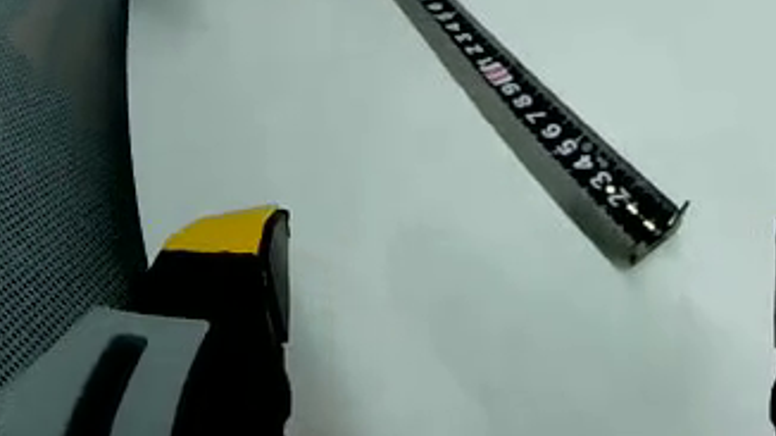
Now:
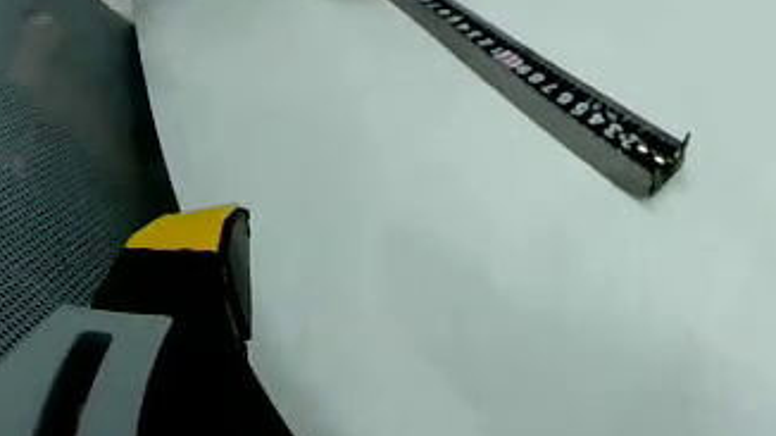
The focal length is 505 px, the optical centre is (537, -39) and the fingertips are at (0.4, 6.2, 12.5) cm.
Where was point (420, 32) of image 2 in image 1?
[409, 24]
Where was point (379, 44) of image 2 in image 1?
[369, 26]
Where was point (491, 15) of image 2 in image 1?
[485, 13]
